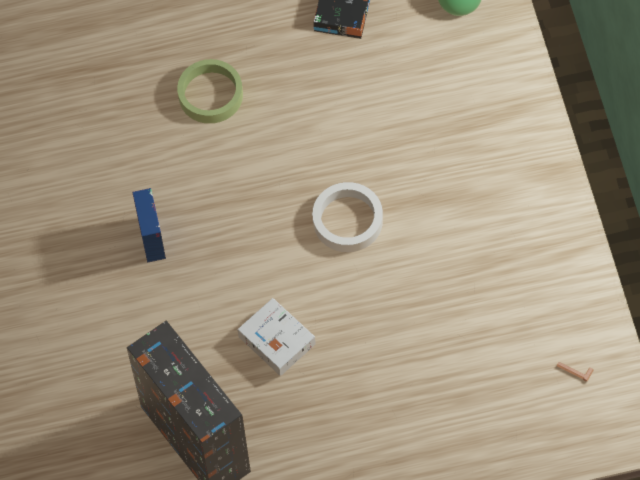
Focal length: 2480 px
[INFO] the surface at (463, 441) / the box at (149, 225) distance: 0.5 metres
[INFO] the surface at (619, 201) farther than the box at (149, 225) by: 0.9 metres
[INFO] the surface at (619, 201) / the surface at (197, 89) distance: 1.0 metres
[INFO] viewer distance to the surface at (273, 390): 3.4 metres
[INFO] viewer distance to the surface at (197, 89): 3.6 metres
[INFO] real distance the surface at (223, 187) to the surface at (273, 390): 0.3 metres
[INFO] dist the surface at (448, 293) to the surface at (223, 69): 0.5 metres
